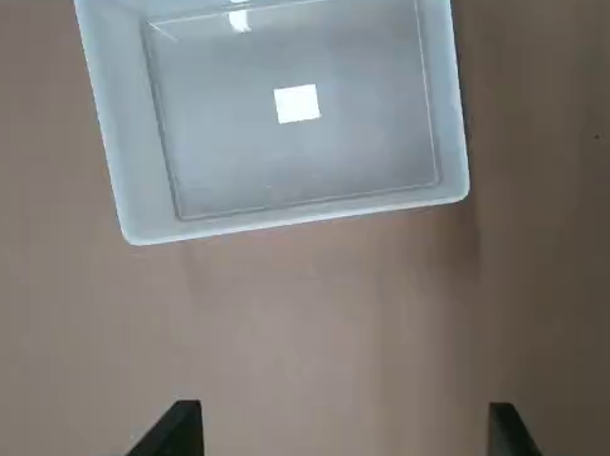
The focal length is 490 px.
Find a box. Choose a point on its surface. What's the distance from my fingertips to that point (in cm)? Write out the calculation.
Where the fingertips would meet: at (348, 410), depth ~ 15.6 cm
Box: at (289, 214), depth ~ 48.1 cm
Forward = object depth - fingertip depth = 48.1 - 15.6 = 32.5 cm
Right of the fingertips ~ -7.5 cm
Down from the fingertips ~ -8.8 cm
Straight-line distance = sqrt(forward**2 + right**2 + down**2) = sqrt(32.5**2 + (-7.5)**2 + (-8.8)**2) = 34.5 cm
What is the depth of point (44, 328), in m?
0.56
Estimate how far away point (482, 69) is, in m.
0.52
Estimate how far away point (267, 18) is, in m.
0.52
